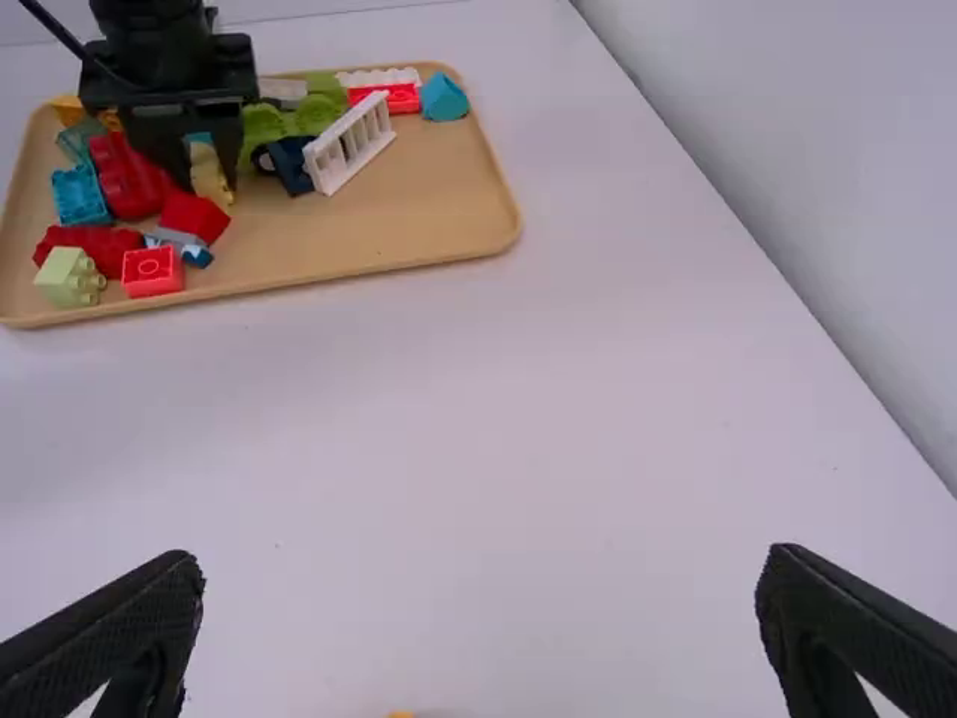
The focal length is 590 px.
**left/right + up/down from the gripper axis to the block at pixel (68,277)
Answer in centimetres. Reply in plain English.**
The sideways and vertical offset from the gripper's axis to the block at pixel (68,277) is 26.9cm left and 4.0cm down.

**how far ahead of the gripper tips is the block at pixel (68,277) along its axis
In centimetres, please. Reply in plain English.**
Counting only the direction the gripper points, the block at pixel (68,277) is ahead of the jaw tips by 29.2cm.

